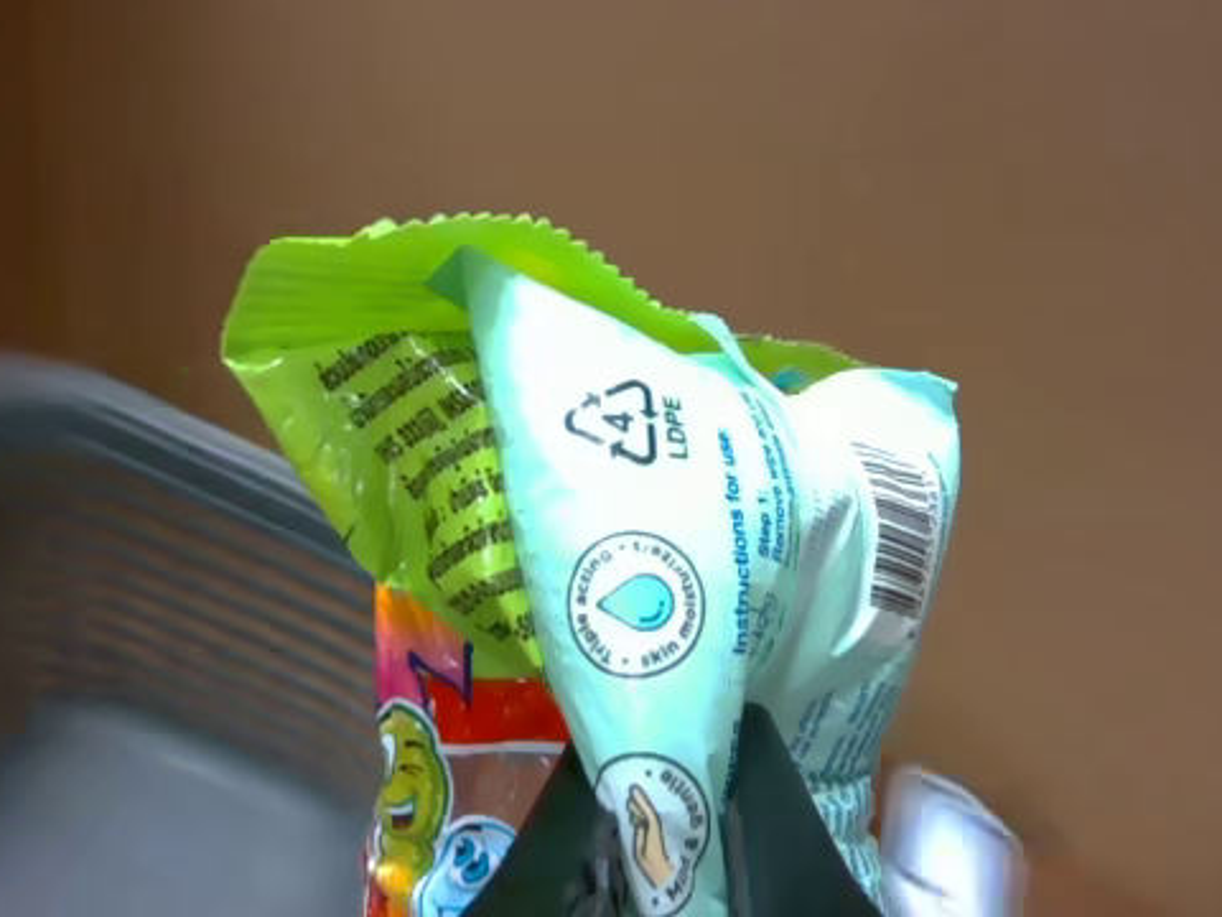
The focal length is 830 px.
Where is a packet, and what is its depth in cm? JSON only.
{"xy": [645, 487], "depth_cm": 8.3}
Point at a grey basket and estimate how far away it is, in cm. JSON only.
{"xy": [120, 594], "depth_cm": 46.6}
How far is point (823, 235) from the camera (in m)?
0.51
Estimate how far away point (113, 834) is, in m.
0.49
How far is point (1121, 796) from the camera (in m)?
0.75
